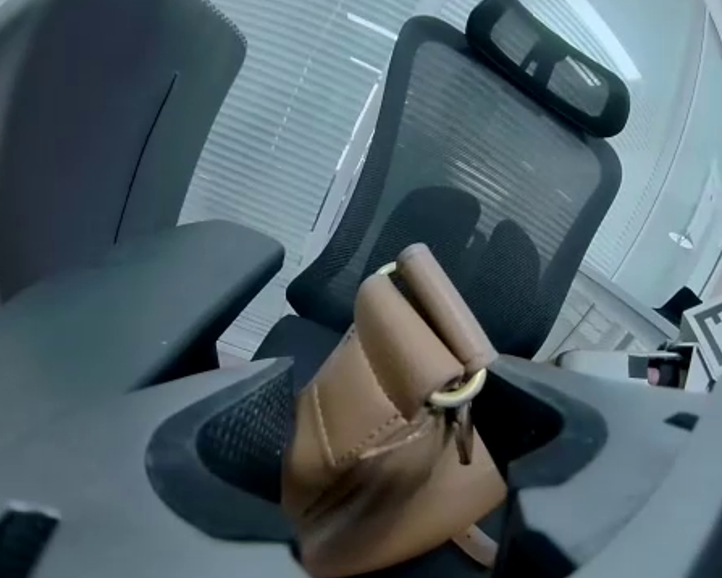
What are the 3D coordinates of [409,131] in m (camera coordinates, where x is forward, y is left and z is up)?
(0.302, -0.067, 0.229)

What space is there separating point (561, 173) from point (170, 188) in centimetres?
69.4

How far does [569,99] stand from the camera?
26.8 cm

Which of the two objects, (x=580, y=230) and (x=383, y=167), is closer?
(x=383, y=167)

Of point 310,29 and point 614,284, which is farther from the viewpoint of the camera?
point 614,284

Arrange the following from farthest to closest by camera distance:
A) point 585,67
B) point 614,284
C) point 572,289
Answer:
1. point 572,289
2. point 614,284
3. point 585,67

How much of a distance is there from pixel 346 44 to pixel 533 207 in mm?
491

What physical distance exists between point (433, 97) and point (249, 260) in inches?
13.69

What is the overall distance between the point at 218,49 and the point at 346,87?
27.9 centimetres

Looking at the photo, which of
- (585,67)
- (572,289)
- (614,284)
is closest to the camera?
(585,67)

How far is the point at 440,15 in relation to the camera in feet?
0.958

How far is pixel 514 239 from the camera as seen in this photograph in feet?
1.167

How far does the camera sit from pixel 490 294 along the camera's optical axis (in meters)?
0.388

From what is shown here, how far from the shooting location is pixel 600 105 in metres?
0.245

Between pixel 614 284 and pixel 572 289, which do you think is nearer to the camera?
pixel 614 284

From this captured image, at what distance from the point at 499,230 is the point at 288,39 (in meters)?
0.557

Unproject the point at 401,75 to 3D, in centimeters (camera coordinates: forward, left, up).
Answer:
(27.2, -5.3, 31.6)

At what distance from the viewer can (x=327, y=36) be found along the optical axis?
1.074 ft

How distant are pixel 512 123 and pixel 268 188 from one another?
0.512 m

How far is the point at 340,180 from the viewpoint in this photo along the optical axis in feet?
1.631

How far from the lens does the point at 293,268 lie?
1.996ft

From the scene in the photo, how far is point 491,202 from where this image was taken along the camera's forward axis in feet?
1.105

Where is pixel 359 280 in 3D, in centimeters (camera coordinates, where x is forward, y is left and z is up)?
(37.5, 0.3, 1.3)
